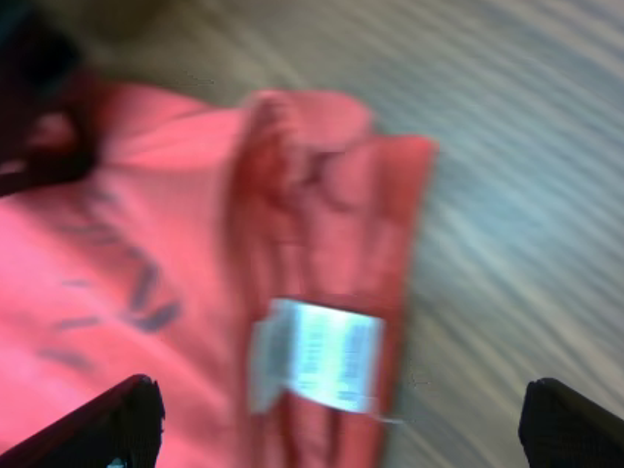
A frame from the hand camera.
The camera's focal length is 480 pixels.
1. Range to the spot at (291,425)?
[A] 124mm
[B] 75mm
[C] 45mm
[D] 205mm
D
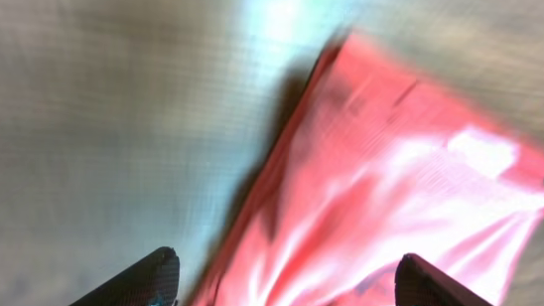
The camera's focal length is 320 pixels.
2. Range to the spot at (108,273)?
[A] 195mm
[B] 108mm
A
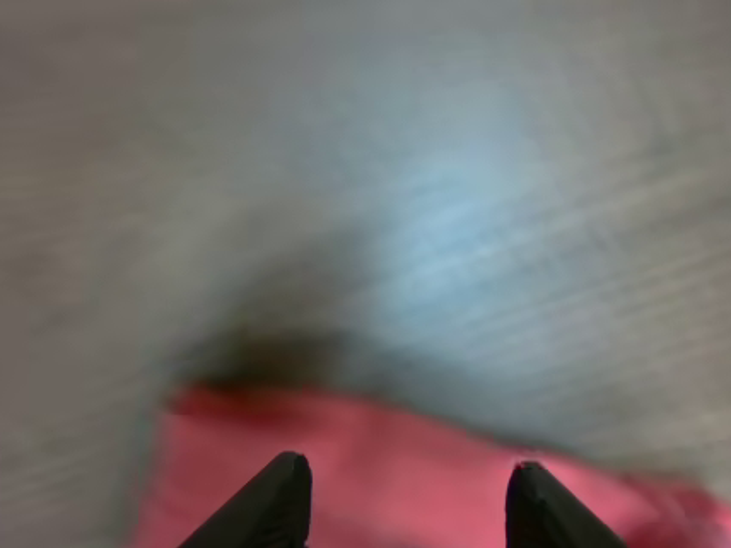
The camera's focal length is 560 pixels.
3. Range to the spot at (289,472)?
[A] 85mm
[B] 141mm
A
